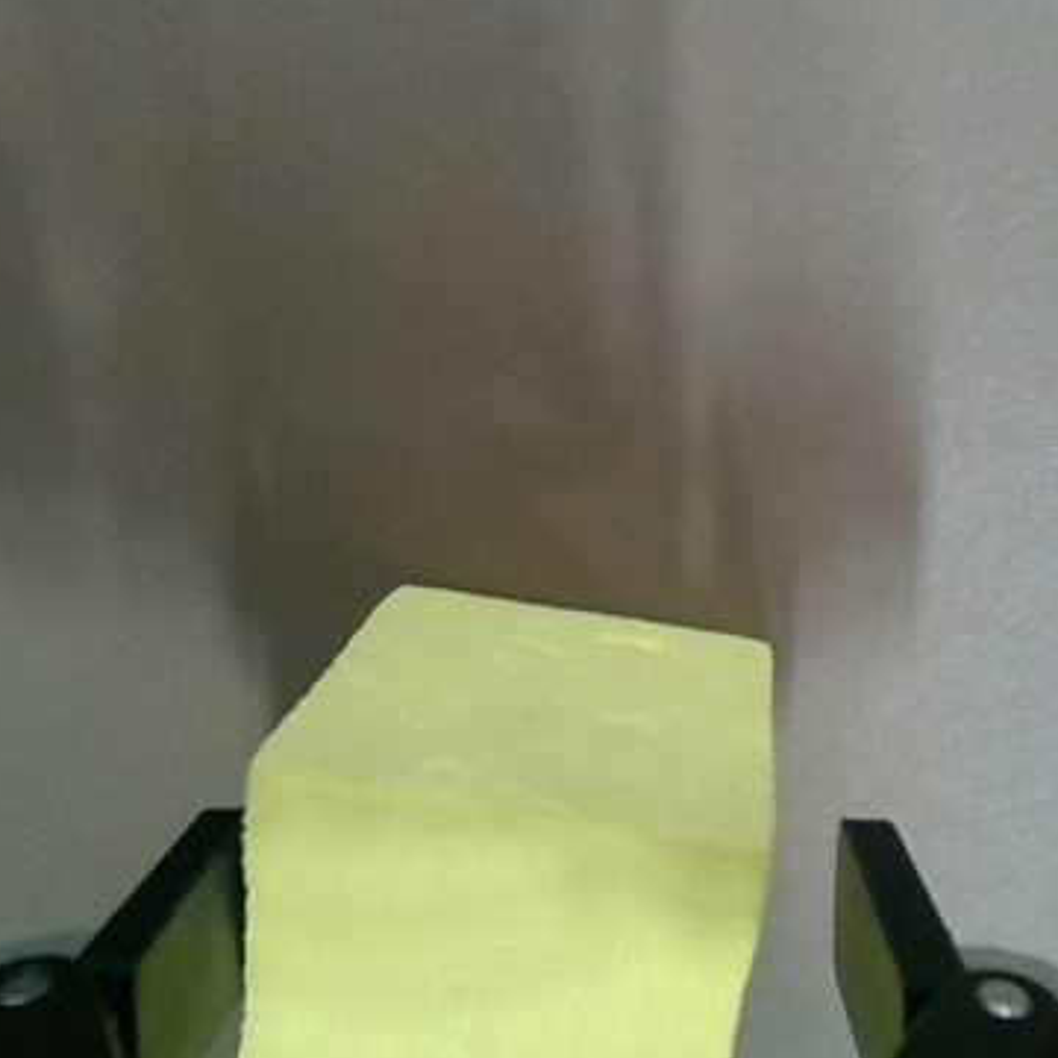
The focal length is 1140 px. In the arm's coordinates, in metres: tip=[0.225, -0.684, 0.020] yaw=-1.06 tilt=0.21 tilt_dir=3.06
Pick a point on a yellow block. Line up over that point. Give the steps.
Yellow block: at (512, 906)
Going straight down, the gripper lands at: (548, 890)
Error right in the picture ≈ 0.002 m
Error up in the picture ≈ 0.023 m
Picture right, in the arm's axes = (cos(yaw), sin(yaw)) = (cos(-1.06), sin(-1.06)) = (0.489, -0.872)
Picture up, in the arm's axes = (-sin(yaw), cos(yaw)) = (0.872, 0.489)
Move = error right × picture right + error up × picture up = 0.002 × (0.489, -0.872) + 0.023 × (0.872, 0.489) = (0.021, 0.010) m
Target = tip + move = (0.225, -0.684) + (0.021, 0.010) = (0.246, -0.674) m
Length of the move = √(0.021² + 0.010²) = 0.023 m
Lined up before moving (within 0.02 m)? 0.023 ≥ 0.02, so no
